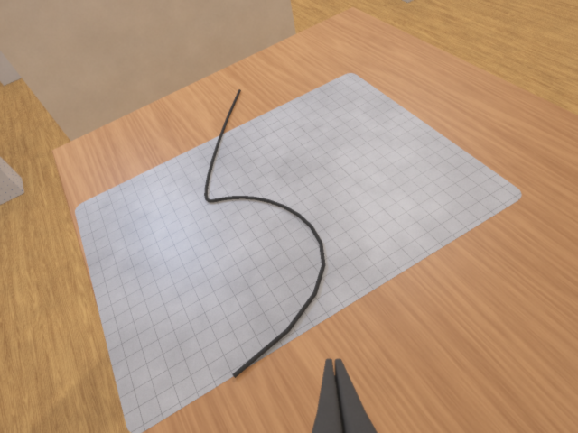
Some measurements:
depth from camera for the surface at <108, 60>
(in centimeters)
About 74.7 centimeters from the camera.
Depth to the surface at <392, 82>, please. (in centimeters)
Depth: 51.4 centimeters.
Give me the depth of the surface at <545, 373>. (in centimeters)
It's about 27.8 centimeters away.
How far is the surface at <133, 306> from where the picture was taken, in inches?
It's 14.6 inches away.
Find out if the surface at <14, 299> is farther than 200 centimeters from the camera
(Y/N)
N
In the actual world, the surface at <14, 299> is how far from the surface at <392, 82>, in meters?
Estimated: 1.404 meters.
